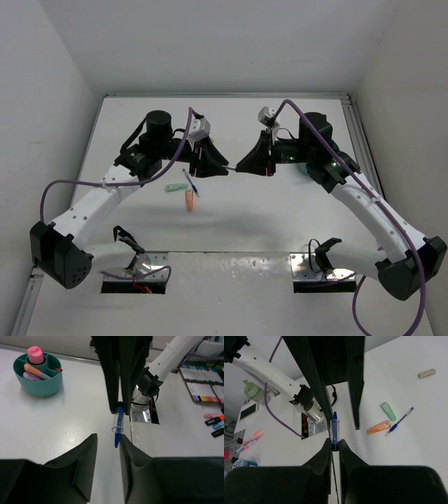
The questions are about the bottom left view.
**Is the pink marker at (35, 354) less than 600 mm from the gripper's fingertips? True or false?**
true

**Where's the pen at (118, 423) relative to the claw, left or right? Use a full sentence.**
With the gripper as reference, the pen at (118, 423) sits to the right.

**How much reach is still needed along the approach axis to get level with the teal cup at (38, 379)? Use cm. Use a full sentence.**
The forward distance from the fingertips along the gripper's pointing direction to the teal cup at (38, 379) is 30.4 cm.

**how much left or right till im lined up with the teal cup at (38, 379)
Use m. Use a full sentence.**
To line the gripper up with the teal cup at (38, 379), it needs to move 0.233 m left.

